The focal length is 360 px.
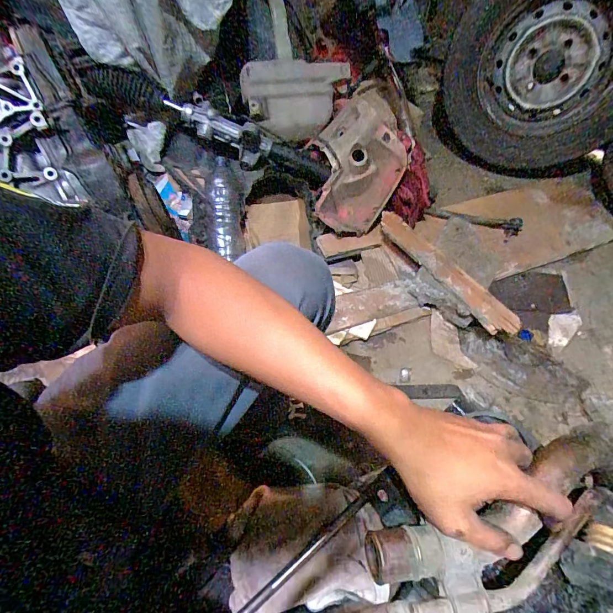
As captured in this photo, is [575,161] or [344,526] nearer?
[344,526]

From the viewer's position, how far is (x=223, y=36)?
80.5 cm

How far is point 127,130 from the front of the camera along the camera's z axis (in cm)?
89.3

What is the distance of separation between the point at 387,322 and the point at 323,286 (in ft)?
1.70

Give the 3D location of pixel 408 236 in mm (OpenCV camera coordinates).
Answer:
(257, -178, 906)

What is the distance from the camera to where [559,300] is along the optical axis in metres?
0.93

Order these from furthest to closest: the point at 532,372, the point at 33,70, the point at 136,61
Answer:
the point at 532,372, the point at 136,61, the point at 33,70

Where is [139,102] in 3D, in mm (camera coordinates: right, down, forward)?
(-387, -472, 831)

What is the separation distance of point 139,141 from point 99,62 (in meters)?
0.19

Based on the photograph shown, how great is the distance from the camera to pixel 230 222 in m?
0.89

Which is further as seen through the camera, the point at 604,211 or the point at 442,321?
the point at 604,211

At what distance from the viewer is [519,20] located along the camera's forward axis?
92.7 cm

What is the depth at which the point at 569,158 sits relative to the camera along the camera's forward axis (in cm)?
112.0

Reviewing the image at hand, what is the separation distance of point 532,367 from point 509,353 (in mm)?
60

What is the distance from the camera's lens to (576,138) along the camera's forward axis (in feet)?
3.55

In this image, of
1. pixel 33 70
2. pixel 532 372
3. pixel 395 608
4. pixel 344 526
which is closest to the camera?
pixel 395 608

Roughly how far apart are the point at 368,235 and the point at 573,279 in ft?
1.86

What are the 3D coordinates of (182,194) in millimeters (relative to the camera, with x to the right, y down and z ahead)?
(-323, -293, 936)

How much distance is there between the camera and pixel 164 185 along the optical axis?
3.148 feet

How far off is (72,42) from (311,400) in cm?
87.9

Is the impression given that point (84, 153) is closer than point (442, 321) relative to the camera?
Yes

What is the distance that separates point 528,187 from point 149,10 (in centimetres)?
105.3

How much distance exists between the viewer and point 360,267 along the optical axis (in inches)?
37.33
